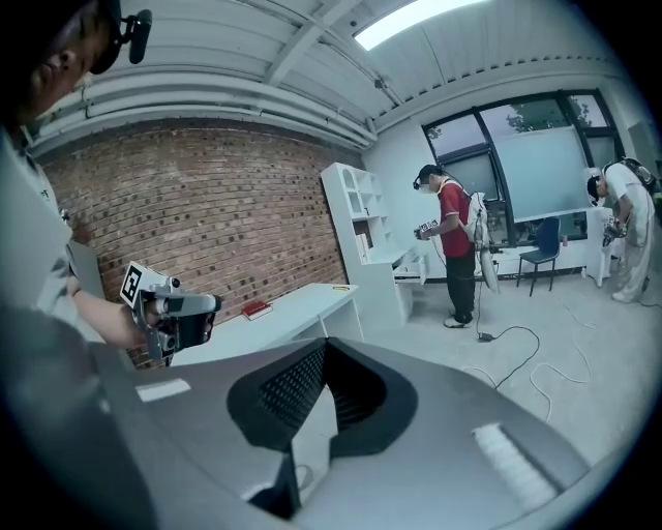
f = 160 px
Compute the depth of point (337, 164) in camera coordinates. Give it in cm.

That's 152.5 centimeters.

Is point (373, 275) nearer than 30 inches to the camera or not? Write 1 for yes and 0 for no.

0

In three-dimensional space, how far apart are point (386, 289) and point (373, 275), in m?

roughly 0.191 meters

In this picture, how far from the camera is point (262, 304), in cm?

Its depth is about 107.4 centimeters.

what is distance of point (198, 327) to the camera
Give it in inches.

The camera is 8.1 inches from point (198, 327).

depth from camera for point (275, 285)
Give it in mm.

The camera is 1316 millimeters from point (275, 285).

